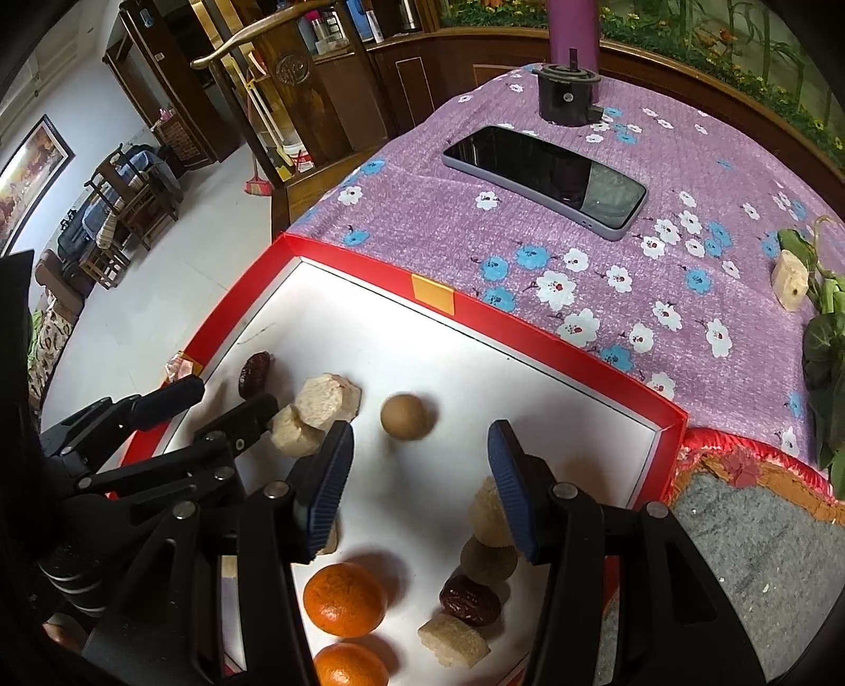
Width-wise, the brown ball at (403,413) comes in at 2 cm.
In terms of distance to the camera, between the phone at (591,193) and the brown ball at (403,413) the larger belongs to the phone.
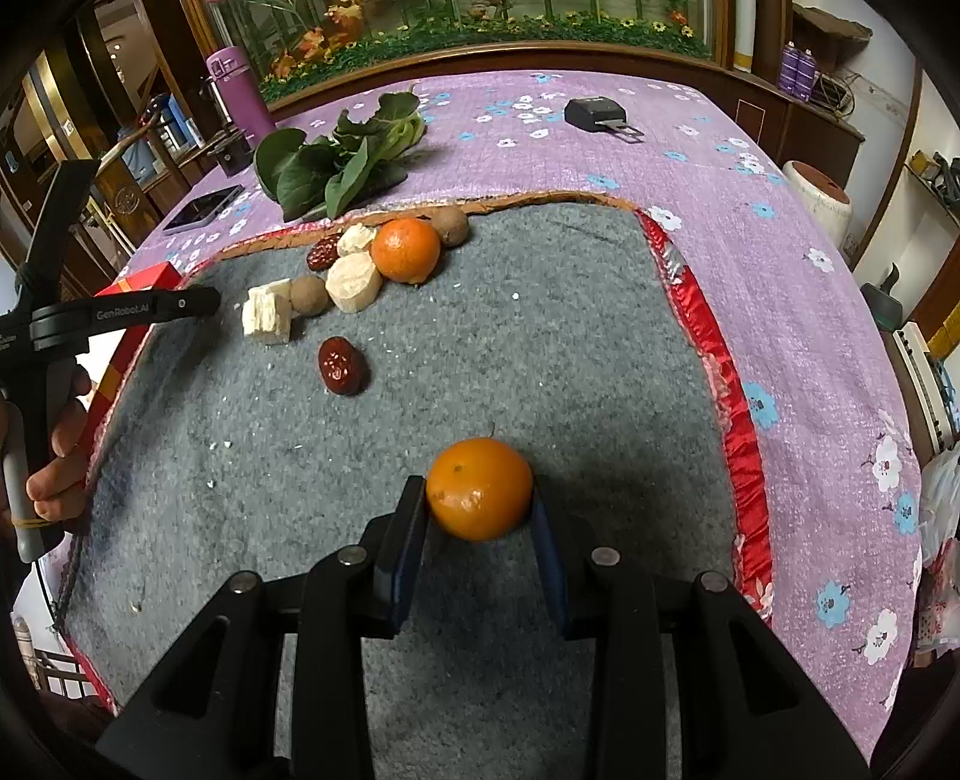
Width-wise, the orange at (478,483) comes in at 3 cm.
In terms of distance to the camera, between the orange at (478,483) and the phone at (201,209) the larger belongs to the phone.
